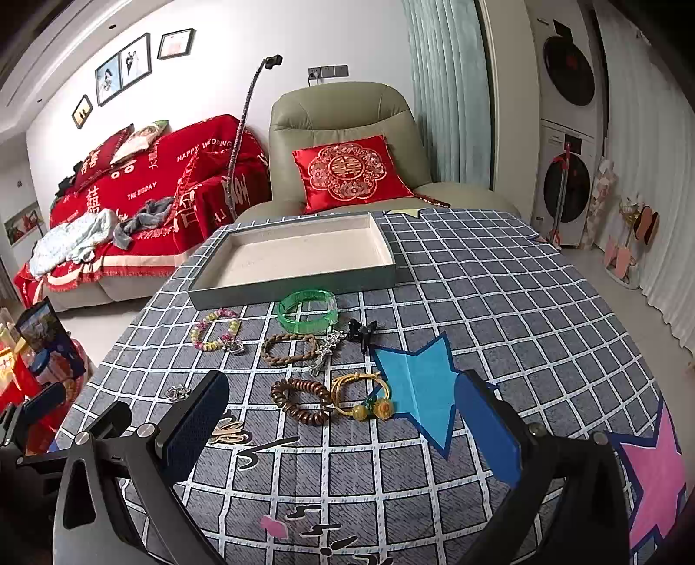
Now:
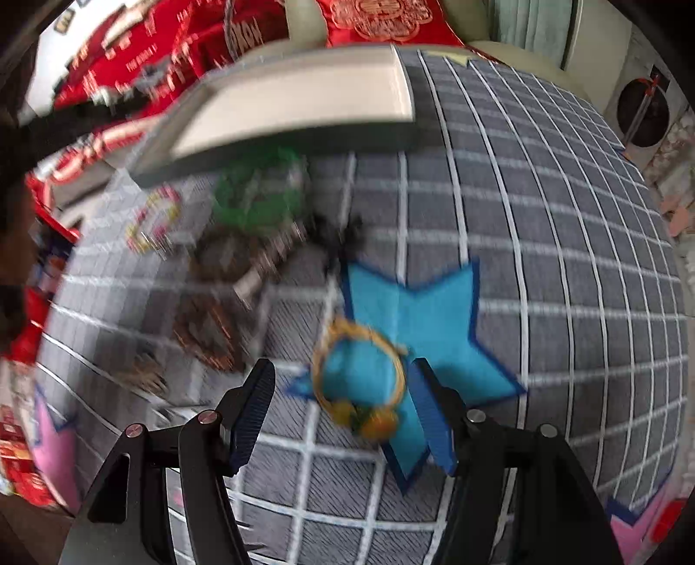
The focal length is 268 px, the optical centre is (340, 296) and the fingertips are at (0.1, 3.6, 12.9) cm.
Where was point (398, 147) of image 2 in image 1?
[386, 285]
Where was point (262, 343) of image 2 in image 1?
[330, 395]
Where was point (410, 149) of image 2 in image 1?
[393, 285]
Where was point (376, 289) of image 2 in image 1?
[393, 357]
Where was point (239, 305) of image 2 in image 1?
[308, 377]
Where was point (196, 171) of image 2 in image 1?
[246, 300]
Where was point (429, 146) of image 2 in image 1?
[404, 282]
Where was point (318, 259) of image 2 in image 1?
[357, 347]
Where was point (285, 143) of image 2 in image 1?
[315, 283]
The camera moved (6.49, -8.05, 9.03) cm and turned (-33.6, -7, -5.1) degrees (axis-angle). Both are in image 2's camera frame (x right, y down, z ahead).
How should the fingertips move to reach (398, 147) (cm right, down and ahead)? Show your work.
Match in image 1: (386, 285)
Lens distortion: too large to triangulate
Depth ≈ 16.8 cm
Right of the camera ≈ 4.2 cm
Down from the camera ≈ -10.7 cm
Offset = (right, down, depth) - fingertips = (4.2, -10.7, 16.8) - (0.1, 3.6, 12.9) = (4.1, -14.3, 3.9) cm
If I closed now, would that point be between the fingertips? no
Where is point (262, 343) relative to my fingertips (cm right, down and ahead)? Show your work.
Match in image 1: (330, 395)
Lens distortion: small
With the camera's turn undone = (330, 395) rotated by (33.6, 7, 5.1) degrees = (362, 233)
Shift in y = 233 - 343 = -110 px
Pixels from centre = 233 - 296 = -63 px
Depth = (focal length · move down - pixels from centre · move ahead) / shift = (268 · (-8.05) - (-63) · 9.03) / (-110) = (-2157.4 - (-568.89)) / (-110) = -1588.51 / (-110) = 14.4 cm
Right of the camera ≈ -4.4 cm
Down from the camera ≈ 2.6 cm
Offset = (right, down, depth) - fingertips = (-4.4, 2.6, 14.4) - (0.1, 3.6, 12.9) = (-4.5, -1.0, 1.5) cm
If I closed now, would that point be between the fingertips? no
